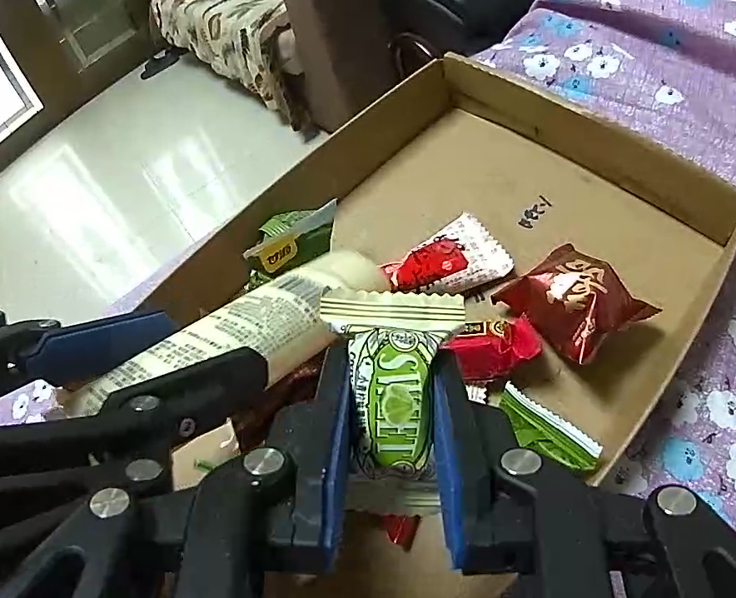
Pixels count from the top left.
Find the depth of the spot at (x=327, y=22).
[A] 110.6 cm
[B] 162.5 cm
[A] 110.6 cm

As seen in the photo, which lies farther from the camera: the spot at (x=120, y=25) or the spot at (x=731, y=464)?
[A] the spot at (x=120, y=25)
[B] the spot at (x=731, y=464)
[A] the spot at (x=120, y=25)

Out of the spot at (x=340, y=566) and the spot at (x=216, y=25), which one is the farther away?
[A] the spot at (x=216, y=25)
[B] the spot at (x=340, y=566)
[A] the spot at (x=216, y=25)

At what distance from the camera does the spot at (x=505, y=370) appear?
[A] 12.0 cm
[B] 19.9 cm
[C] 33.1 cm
[B] 19.9 cm

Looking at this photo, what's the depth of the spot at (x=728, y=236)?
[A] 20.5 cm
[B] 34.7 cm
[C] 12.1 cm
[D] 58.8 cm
[A] 20.5 cm

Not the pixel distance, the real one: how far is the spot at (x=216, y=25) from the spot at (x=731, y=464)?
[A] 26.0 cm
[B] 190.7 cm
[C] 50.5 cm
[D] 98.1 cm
[B] 190.7 cm

